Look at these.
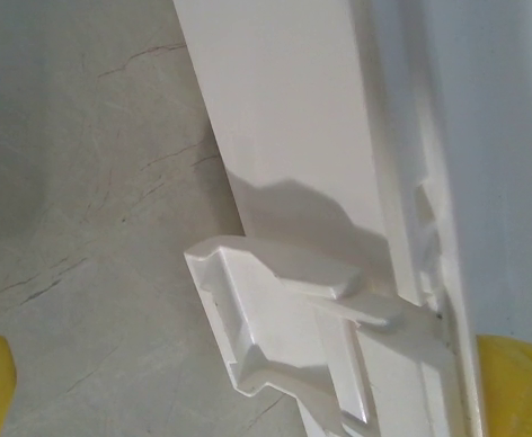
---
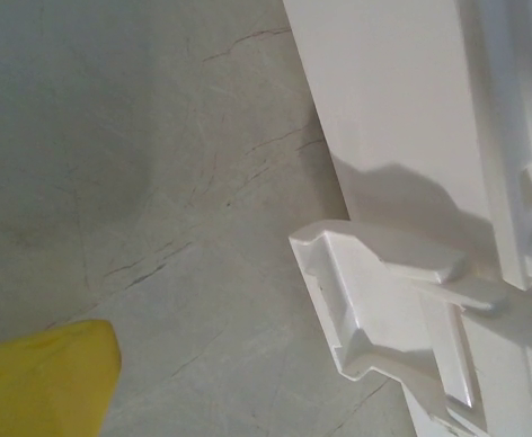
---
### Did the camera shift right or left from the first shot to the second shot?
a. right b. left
b

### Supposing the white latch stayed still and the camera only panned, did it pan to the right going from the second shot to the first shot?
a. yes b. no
a

